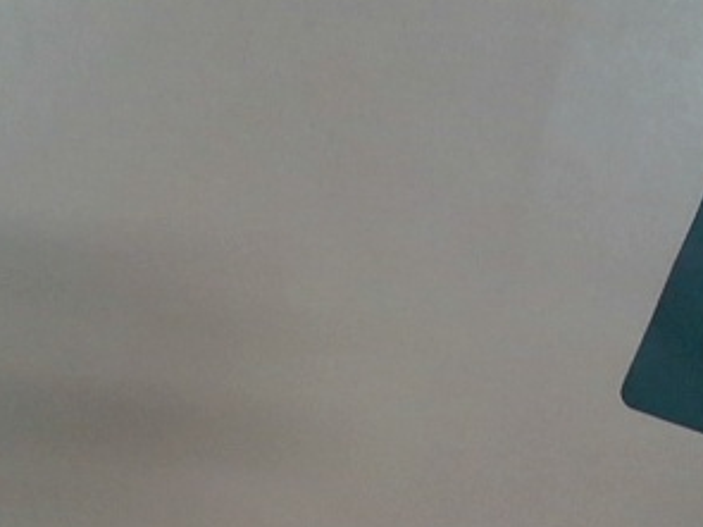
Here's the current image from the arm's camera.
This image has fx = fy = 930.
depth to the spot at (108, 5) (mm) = 507
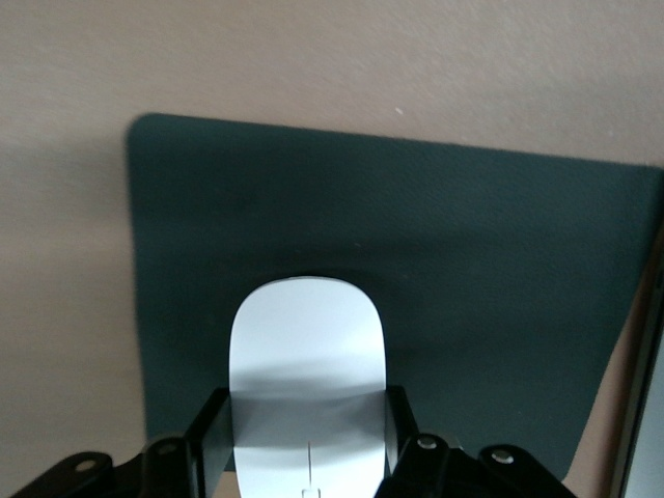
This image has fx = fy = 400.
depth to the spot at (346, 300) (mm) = 150
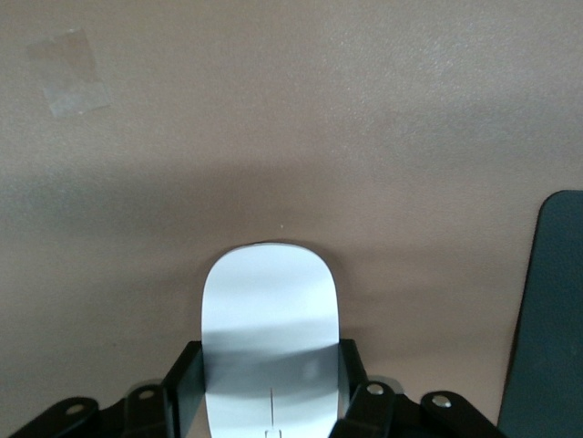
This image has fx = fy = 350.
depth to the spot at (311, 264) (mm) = 149
